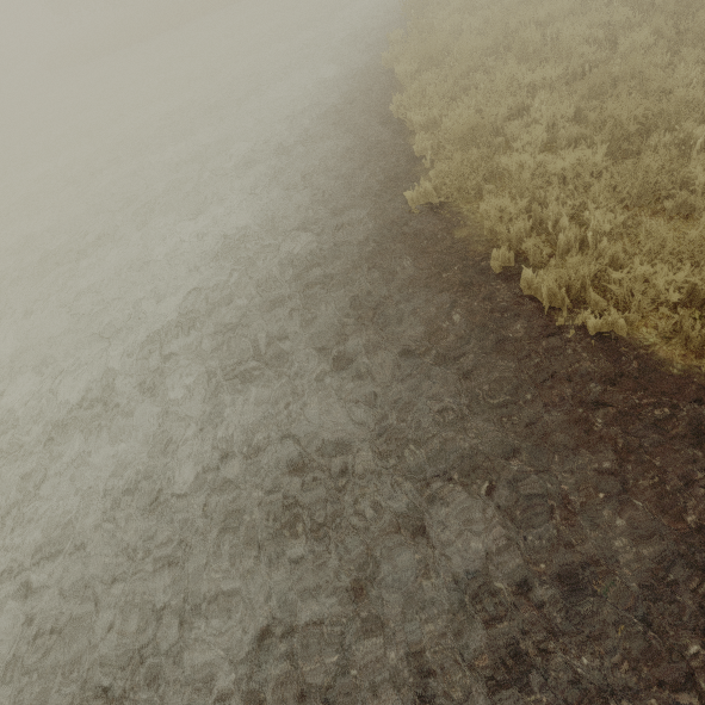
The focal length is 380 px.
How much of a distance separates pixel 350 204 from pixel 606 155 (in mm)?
3852

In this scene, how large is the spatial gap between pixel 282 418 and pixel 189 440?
124 cm

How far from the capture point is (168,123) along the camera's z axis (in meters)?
13.4

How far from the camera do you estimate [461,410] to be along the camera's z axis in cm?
379

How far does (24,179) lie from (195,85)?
7.55 meters

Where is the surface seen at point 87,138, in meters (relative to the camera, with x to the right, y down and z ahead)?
(-10.81, -8.75, 15.93)

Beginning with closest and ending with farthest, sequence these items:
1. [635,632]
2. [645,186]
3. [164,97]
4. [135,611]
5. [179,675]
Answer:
[635,632] → [179,675] → [135,611] → [645,186] → [164,97]

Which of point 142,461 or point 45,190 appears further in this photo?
point 45,190

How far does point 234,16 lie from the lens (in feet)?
73.6

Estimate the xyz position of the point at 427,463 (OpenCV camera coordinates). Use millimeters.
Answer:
(718, 1048, 3599)

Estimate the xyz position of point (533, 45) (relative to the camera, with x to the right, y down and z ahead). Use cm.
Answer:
(336, -567, 695)

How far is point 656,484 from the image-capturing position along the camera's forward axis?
2.91 m

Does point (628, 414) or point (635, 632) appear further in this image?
point (628, 414)

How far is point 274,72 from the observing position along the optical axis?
42.9ft

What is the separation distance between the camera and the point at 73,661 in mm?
3602

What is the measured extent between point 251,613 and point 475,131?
22.9ft

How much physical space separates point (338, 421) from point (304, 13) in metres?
20.7

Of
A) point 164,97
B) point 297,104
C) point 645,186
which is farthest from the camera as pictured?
point 164,97

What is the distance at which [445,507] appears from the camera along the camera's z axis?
3.33 meters

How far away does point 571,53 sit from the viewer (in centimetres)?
655

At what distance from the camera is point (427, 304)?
473 centimetres

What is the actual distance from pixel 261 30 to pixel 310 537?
73.7ft

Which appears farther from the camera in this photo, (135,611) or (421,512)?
(135,611)
